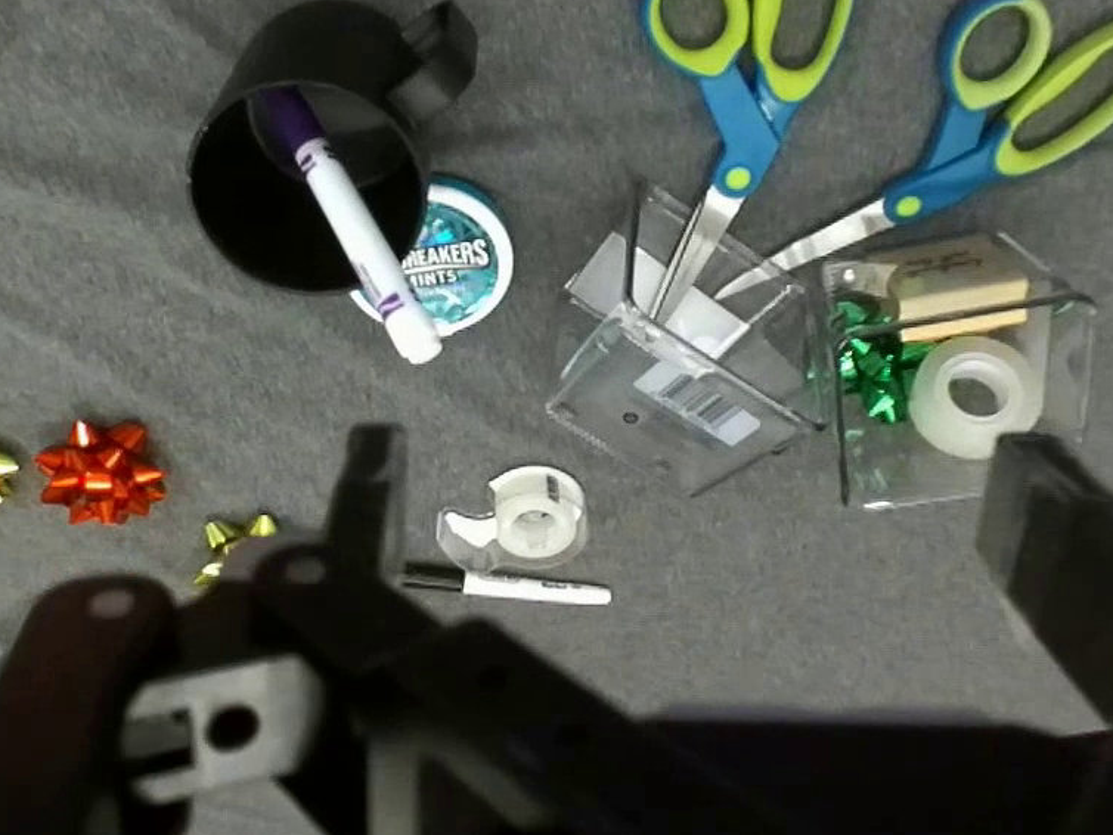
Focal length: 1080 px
With respect to the black mug, does the small tape dispenser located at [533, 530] appear down or up in the frame?
down
Pick the tape roll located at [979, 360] as your reference: is the black mug to the left or to the right in the frame?
left
The tape roll is where the small tape dispenser has to end up. Which way does it move, left or right?
right
